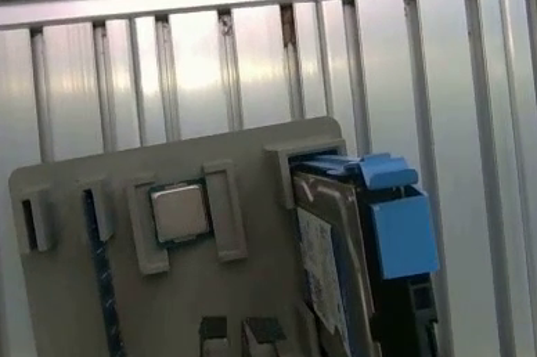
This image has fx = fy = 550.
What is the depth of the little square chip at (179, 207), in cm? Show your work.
Actual span ≈ 3.3 cm
Edge pixels: (175, 185), (185, 240)
Apparent span = √((185 − 175)² + (240 − 185)²) = 56 px
Distance = focal length × actual span / apparent span = 550 × 3.3 / 56 = 32.4 cm
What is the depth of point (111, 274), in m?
0.335
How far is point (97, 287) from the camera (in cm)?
30.9
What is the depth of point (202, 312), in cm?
33.6
